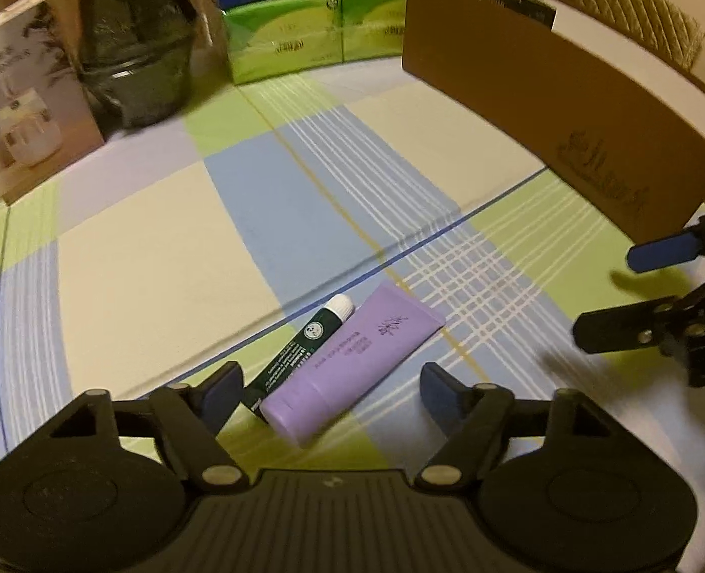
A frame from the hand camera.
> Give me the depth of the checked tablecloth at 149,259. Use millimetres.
225 mm
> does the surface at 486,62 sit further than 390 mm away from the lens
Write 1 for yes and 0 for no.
0
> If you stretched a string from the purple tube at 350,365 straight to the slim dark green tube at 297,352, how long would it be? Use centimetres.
3.1 cm
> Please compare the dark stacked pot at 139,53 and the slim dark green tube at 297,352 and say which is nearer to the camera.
the slim dark green tube
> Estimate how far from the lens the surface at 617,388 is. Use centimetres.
18.2 cm
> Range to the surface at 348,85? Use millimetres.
352 mm
